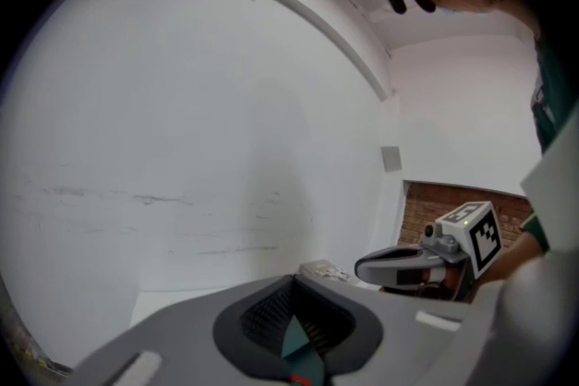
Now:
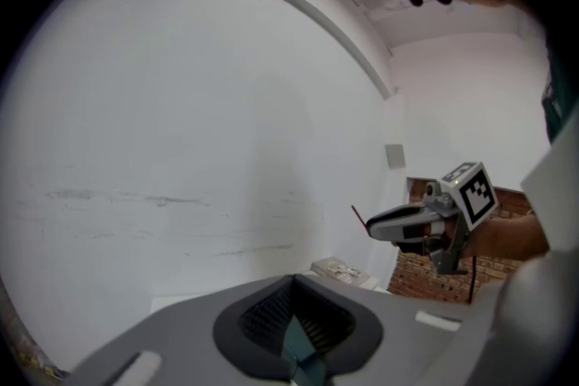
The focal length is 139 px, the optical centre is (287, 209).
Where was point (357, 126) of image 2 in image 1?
[351, 127]
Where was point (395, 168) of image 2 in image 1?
[391, 171]
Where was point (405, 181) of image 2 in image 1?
[402, 184]
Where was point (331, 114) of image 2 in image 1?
[322, 115]
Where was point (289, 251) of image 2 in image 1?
[276, 252]
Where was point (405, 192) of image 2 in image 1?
[402, 195]
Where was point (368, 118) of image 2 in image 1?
[363, 120]
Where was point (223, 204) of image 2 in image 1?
[208, 204]
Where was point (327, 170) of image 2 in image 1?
[316, 171]
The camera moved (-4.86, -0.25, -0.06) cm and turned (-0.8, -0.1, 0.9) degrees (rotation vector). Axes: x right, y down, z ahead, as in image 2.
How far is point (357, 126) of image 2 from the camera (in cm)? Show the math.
In image 1: (351, 127)
Lens distortion: too large to triangulate
Estimated depth: about 68.2 cm
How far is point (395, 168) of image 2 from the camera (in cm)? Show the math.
In image 1: (391, 171)
Lens distortion: too large to triangulate
Estimated depth: about 100.0 cm
